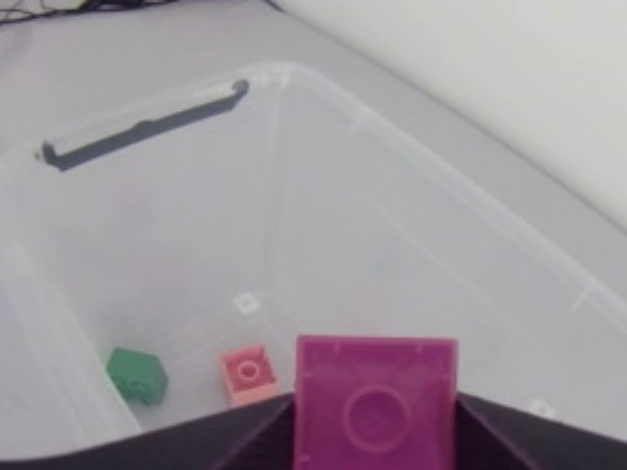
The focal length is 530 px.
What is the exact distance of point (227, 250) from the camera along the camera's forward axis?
35.1 centimetres

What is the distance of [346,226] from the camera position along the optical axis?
296 mm

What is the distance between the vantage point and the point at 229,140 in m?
0.30

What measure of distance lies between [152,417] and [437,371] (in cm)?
27.3

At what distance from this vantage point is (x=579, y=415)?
0.682ft

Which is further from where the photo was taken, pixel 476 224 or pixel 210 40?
pixel 210 40

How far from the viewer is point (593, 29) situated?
0.46 m

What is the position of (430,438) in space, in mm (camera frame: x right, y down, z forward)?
(21, 37, 91)

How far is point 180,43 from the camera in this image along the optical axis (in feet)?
2.30

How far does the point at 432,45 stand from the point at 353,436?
2.034 feet

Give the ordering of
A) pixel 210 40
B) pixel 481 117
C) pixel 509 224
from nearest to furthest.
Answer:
pixel 509 224, pixel 481 117, pixel 210 40

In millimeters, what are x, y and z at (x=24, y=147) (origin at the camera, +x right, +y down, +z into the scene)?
(-141, -43, 228)

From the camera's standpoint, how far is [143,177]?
0.28 meters

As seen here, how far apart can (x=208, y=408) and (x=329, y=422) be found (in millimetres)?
257

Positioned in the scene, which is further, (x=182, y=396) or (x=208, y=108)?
(x=182, y=396)

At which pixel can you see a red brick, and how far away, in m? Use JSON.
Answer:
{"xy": [374, 415], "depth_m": 0.093}

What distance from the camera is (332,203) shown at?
0.985 feet

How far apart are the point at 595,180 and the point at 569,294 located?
390mm
